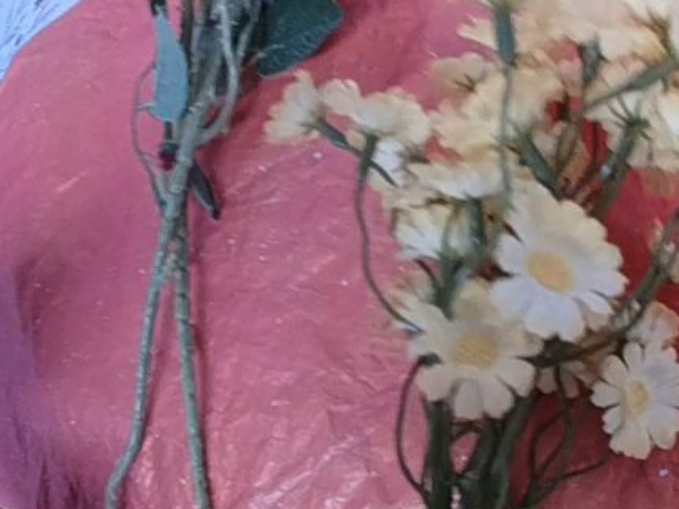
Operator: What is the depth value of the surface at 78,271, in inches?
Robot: I'd estimate 8.9 in.
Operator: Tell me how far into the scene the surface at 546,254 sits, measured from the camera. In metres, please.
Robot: It's roughly 0.075 m from the lens.
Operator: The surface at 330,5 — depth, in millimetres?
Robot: 152 mm, roughly.
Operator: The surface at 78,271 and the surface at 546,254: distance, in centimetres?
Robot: Roughly 21.1 cm in a straight line.
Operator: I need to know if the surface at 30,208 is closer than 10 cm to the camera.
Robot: No.
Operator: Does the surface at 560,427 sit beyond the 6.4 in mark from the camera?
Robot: No.
